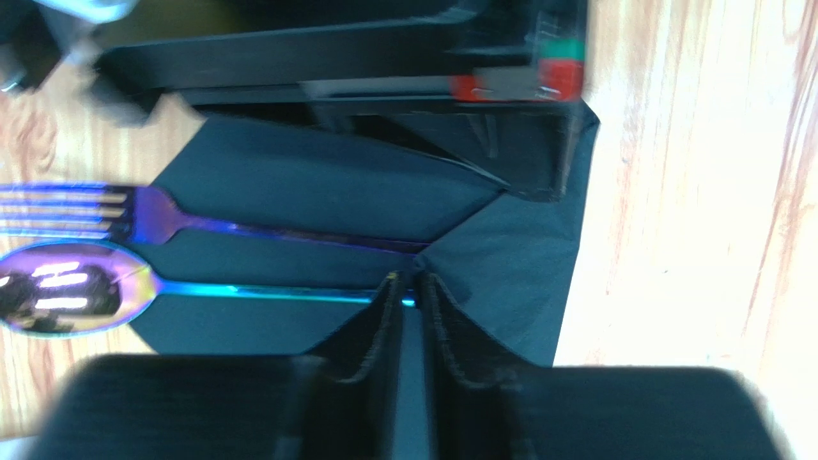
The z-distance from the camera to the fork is 170 mm.
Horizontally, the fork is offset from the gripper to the left.
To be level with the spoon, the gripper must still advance 11 mm.
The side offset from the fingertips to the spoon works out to 141 mm left.
